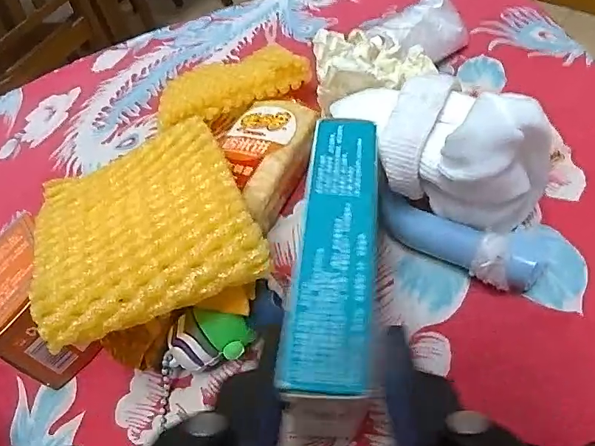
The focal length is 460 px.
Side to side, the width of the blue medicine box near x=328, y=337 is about 0.019 metres.
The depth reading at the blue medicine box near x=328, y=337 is 0.100 metres.
